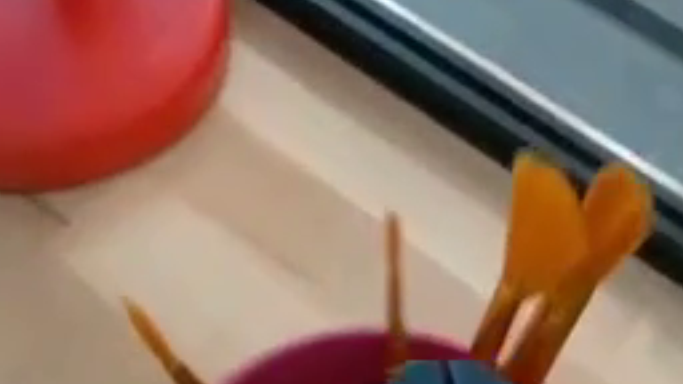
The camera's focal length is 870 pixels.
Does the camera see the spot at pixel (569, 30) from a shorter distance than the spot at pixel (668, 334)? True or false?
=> False
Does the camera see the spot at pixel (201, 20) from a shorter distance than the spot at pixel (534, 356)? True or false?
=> False
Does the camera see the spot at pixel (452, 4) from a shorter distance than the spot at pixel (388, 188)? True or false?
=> False
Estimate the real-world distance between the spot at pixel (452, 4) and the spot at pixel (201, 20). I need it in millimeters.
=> 1345 millimetres
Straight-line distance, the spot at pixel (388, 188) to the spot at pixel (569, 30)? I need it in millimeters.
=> 1374 millimetres
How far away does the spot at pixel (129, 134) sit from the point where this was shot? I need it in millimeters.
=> 311 millimetres
